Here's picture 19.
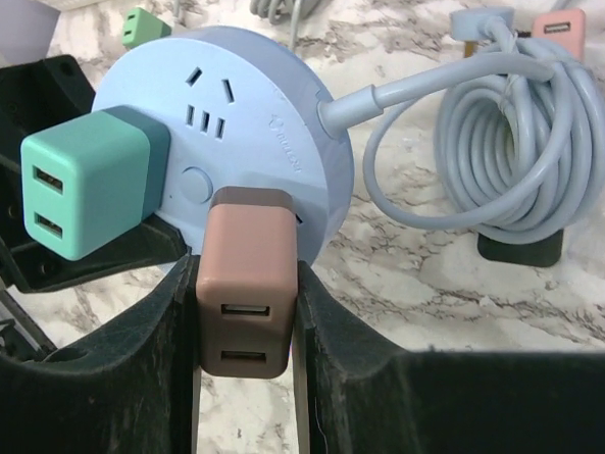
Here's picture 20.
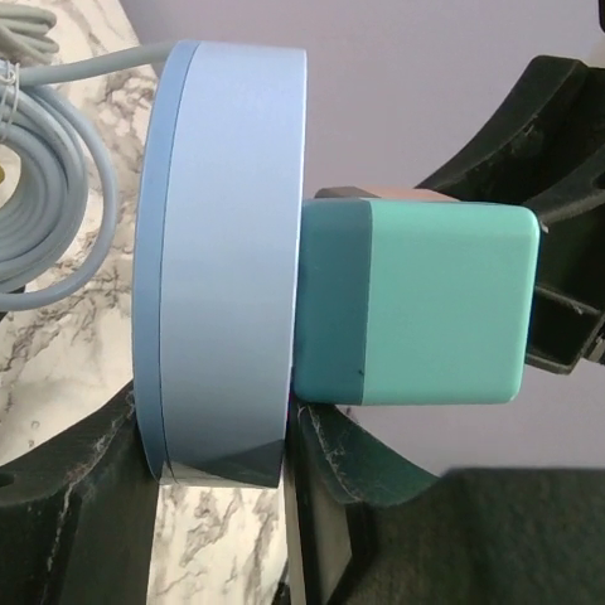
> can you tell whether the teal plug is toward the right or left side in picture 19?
Left
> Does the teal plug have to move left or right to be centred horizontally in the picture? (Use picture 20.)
Left
